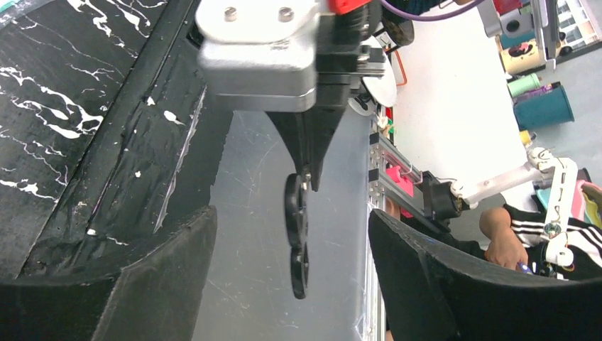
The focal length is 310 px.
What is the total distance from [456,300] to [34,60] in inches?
15.82

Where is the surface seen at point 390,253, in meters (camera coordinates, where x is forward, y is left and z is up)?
(0.111, -0.035, -0.029)

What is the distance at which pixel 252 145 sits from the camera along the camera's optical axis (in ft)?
1.60

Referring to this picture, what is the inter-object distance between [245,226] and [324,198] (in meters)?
0.20

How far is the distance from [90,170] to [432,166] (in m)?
2.18

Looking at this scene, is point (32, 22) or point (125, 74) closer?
point (32, 22)

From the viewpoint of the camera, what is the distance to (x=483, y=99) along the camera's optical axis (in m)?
2.10

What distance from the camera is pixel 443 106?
88.02 inches

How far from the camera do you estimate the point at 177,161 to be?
0.39m

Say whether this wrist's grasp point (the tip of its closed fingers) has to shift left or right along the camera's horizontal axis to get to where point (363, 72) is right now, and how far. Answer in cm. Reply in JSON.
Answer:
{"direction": "right", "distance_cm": 3.9}

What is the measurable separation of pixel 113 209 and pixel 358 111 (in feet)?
1.98

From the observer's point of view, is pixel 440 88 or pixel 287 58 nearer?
pixel 287 58

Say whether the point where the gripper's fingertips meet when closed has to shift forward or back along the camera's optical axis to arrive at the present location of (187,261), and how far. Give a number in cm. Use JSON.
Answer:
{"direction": "back", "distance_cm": 4.2}

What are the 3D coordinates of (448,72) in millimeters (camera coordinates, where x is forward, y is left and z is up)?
(2290, -1149, 756)

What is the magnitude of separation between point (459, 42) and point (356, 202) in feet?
7.34

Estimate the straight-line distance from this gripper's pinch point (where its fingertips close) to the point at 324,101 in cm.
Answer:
6.1

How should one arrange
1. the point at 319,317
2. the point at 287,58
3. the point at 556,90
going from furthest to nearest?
the point at 556,90 > the point at 319,317 > the point at 287,58

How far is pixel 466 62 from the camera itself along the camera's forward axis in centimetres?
224.1

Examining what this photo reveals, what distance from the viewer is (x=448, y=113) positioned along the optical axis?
2.20 metres

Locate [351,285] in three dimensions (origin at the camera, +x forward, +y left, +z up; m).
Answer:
(0.596, -0.110, -0.217)

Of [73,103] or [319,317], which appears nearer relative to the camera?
[73,103]

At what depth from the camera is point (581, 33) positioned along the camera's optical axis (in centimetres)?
204.1

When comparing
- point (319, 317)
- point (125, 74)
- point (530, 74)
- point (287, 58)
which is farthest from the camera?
point (530, 74)

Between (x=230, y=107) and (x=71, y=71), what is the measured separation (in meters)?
0.30

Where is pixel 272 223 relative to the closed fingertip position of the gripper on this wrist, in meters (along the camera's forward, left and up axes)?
(0.332, 0.033, -0.060)

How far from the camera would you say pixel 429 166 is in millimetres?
2163

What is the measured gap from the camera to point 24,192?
0.893 ft
